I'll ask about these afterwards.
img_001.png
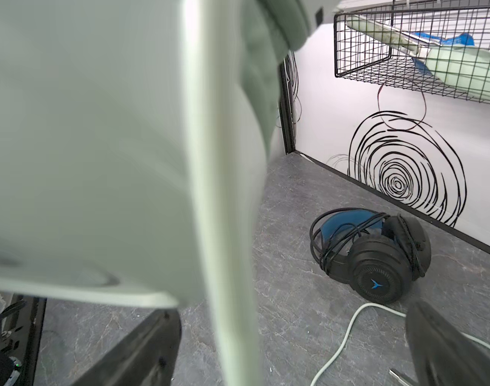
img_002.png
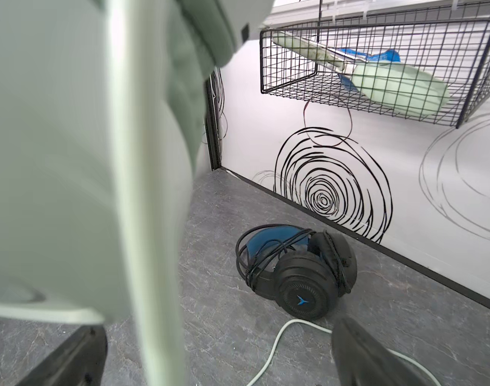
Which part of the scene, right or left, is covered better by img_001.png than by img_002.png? Left.
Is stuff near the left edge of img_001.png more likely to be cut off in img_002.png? Yes.
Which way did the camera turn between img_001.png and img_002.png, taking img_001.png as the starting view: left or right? Right.
